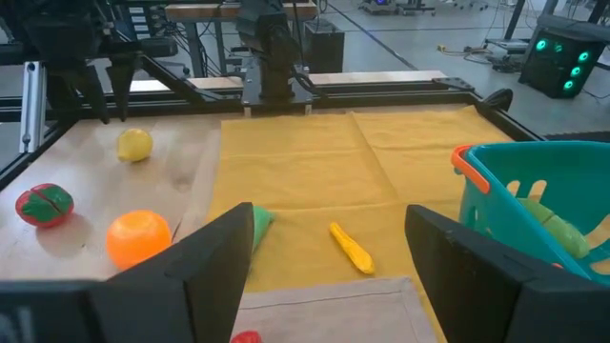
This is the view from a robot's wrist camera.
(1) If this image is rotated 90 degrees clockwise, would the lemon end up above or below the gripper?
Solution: Above.
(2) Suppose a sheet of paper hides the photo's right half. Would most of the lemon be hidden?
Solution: No.
